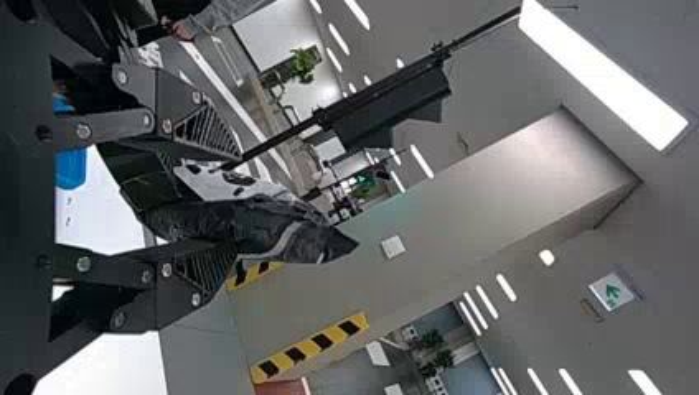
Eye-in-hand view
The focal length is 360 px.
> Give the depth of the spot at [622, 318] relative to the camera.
314.6 centimeters
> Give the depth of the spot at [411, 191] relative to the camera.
251.9 centimeters
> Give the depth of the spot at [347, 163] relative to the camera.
1002.7 centimeters
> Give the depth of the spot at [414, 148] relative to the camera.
734.6 centimeters
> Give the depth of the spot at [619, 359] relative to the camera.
359.1 centimeters
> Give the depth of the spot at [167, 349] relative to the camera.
167.4 centimeters
